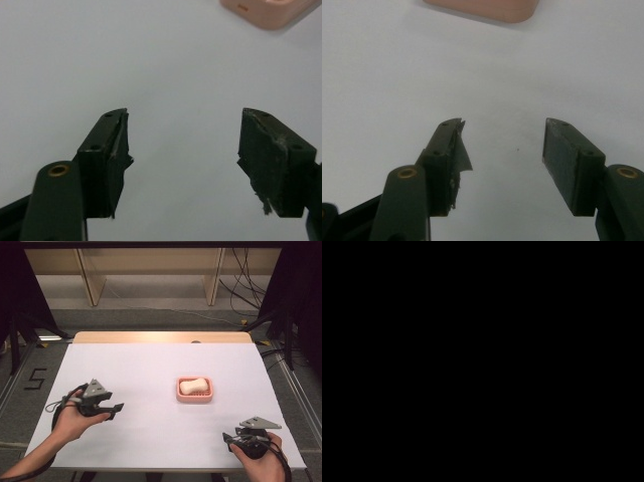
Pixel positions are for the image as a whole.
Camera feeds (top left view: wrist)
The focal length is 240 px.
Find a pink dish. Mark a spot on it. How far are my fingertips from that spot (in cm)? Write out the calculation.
Where the fingertips would meet: at (186, 125), depth ≈ 11.4 cm
Pink dish: at (267, 6), depth ≈ 24.9 cm
Ahead = object depth − fingertip depth = 24.9 − 11.4 = 13.5 cm
Right of the fingertips ≈ 9.7 cm
Down from the fingertips ≈ -11.6 cm
Straight-line distance = √(ahead² + right² + down²) = √(13.5² + 9.7² + (-11.6)²) = 20.3 cm
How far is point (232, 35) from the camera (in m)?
0.270
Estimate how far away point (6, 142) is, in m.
0.205
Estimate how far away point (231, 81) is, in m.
0.236
